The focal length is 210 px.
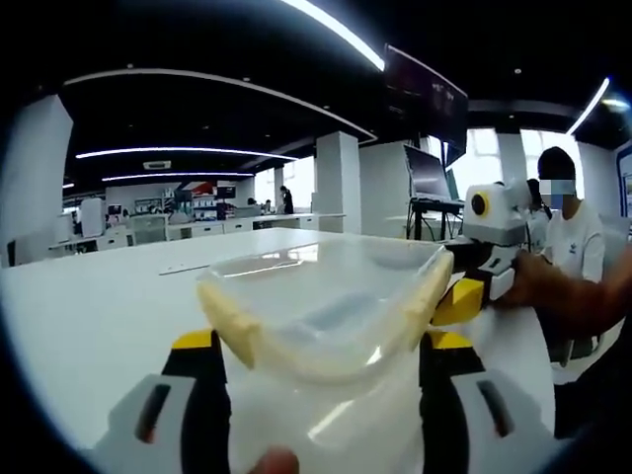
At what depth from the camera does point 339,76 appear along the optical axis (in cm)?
240.5

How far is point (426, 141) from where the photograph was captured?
3.96 metres

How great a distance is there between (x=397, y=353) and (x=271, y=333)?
1.77 inches

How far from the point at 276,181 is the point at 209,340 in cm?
599.8

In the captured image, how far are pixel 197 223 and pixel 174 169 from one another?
4.37 meters

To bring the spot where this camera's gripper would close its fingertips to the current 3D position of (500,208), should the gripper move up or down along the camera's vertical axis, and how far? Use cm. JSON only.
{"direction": "up", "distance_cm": 7.8}

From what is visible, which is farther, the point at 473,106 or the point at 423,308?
the point at 473,106

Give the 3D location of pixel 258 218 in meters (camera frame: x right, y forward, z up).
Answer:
(-0.904, 2.878, 0.244)

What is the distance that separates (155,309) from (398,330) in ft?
0.94

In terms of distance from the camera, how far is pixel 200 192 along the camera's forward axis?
17.852 feet

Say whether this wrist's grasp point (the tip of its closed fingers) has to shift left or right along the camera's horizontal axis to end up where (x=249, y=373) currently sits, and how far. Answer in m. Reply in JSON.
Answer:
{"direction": "left", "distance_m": 0.052}

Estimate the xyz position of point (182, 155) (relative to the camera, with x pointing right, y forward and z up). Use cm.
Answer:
(-392.0, 458.3, 225.7)

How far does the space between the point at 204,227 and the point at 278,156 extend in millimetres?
3904

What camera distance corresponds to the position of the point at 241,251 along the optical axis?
22.78 inches

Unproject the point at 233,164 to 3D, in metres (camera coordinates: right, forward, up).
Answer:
(-2.646, 5.616, 2.145)

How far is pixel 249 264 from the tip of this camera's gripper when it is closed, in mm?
73

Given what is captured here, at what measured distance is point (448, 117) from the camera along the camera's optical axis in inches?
30.10

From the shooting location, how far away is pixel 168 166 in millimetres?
4602

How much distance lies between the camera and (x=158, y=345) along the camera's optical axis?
0.13 metres

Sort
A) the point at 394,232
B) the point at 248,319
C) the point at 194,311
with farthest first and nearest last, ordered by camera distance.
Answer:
the point at 394,232 > the point at 194,311 > the point at 248,319

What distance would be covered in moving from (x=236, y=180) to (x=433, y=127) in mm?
6135

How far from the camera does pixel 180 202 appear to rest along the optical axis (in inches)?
185.74

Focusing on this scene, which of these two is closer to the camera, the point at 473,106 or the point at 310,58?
the point at 310,58

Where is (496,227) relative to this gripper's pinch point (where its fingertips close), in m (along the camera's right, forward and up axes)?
(0.187, 0.039, 0.059)

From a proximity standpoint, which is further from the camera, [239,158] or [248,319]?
[239,158]

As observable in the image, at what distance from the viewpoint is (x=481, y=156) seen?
10.598 feet

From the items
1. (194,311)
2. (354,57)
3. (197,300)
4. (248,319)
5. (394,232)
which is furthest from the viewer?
(394,232)
